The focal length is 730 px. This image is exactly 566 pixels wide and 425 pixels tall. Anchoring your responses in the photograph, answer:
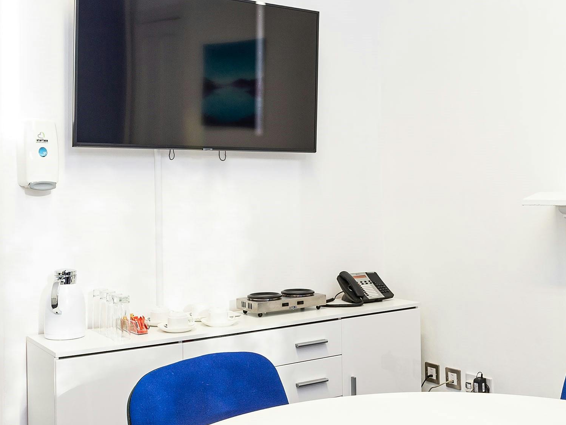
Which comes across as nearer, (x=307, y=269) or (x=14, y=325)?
(x=14, y=325)

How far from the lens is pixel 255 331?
119 inches

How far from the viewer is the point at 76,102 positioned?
288 cm

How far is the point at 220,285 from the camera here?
338 centimetres

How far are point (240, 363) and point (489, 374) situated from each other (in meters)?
1.66

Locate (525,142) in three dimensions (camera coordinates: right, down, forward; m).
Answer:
(1.06, -0.31, 3.16)

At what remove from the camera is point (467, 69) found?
3418mm

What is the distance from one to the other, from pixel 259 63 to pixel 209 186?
619 millimetres

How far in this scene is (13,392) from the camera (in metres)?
2.87

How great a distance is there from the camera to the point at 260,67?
11.2ft

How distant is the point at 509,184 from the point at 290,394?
4.38 feet

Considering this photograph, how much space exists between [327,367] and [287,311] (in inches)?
12.1

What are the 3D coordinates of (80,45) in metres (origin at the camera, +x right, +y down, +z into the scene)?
(-0.79, -0.66, 2.89)

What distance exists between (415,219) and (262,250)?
2.65 ft

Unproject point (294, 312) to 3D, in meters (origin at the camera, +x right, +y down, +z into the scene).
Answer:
(0.05, 0.45, 3.31)

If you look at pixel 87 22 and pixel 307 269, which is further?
pixel 307 269

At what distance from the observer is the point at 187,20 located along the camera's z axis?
10.4 feet

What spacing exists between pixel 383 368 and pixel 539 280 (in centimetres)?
84

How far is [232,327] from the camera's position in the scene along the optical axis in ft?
9.93

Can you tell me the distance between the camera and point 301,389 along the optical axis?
10.5ft

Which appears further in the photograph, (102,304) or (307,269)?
(307,269)
